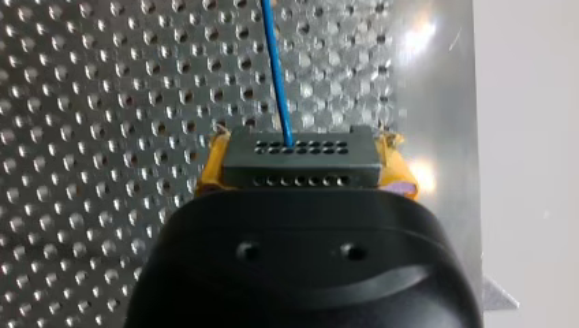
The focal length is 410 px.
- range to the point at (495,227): 293 millimeters.
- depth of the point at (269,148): 111 millimeters.
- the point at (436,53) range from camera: 272 millimeters.
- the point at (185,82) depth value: 271 millimeters.
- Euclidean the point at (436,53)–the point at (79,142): 244 millimeters.
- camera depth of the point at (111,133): 273 millimeters.
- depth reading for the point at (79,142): 273 millimeters.
